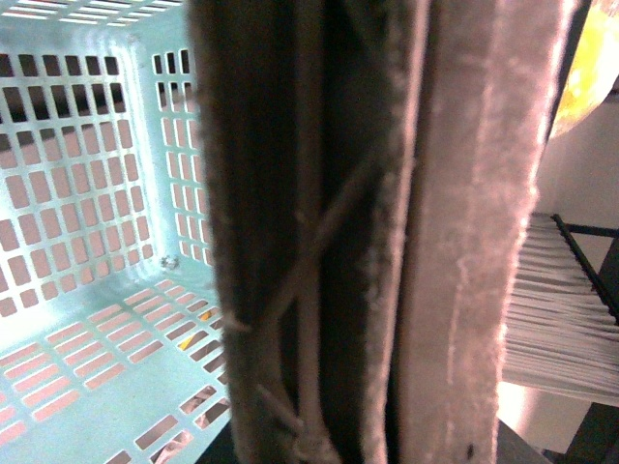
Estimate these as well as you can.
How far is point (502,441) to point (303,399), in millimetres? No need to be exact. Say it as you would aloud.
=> Thirty-two millimetres
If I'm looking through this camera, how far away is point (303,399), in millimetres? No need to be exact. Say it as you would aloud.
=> Sixty-two millimetres
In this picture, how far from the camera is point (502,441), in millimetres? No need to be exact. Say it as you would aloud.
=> Fifty-nine millimetres
